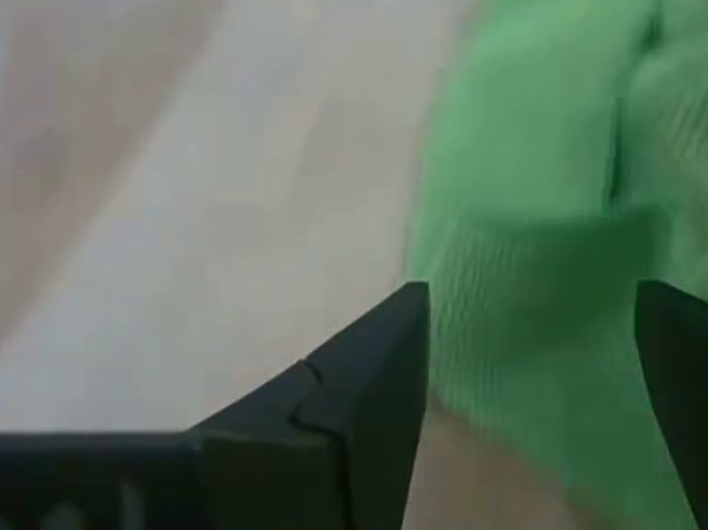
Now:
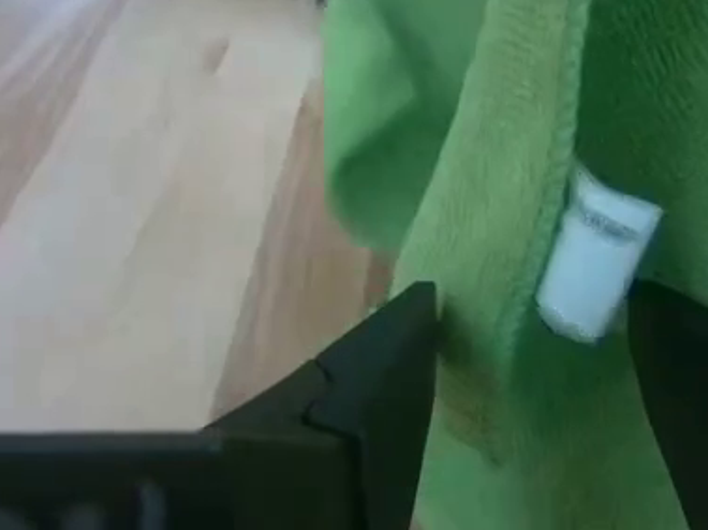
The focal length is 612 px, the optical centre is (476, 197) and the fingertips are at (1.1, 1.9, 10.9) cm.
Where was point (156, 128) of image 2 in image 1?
[308, 44]
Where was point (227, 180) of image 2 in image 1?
[388, 97]
